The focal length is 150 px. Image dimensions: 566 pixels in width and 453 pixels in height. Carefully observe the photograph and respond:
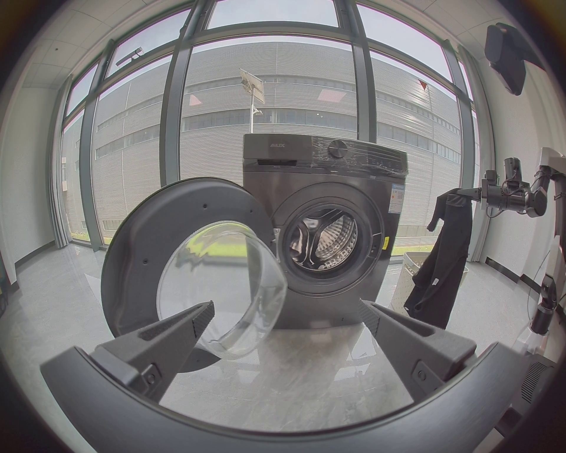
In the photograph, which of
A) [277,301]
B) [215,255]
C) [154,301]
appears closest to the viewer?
[154,301]

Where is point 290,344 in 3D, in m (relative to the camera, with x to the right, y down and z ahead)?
(0.033, 0.550, 0.602)

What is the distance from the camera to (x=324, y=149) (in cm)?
43.9

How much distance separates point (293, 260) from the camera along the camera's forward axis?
0.568 metres

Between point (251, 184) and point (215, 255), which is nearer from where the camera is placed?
point (215, 255)

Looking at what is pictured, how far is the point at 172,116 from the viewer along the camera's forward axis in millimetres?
859

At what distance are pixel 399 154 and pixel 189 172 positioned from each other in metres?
1.343

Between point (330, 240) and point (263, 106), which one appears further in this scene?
point (263, 106)

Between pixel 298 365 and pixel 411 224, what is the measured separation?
1.537 metres

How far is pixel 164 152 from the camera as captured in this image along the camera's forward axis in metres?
0.881

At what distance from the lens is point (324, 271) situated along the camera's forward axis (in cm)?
59.1

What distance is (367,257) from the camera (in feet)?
1.855

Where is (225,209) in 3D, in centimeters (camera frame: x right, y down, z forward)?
(-11.4, -3.2, 29.2)

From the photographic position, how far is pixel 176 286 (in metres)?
0.210

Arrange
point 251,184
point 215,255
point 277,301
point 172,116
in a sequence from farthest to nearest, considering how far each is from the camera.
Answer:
point 172,116, point 251,184, point 277,301, point 215,255

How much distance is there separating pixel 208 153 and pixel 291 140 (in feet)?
2.973

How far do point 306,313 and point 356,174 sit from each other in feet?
2.004

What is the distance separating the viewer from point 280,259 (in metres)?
0.560

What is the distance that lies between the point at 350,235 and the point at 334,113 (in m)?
0.999

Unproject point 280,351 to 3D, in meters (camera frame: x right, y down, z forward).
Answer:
(-0.015, 0.559, 0.565)

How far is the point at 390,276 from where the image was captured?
3.660ft

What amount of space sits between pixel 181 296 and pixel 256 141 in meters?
0.447
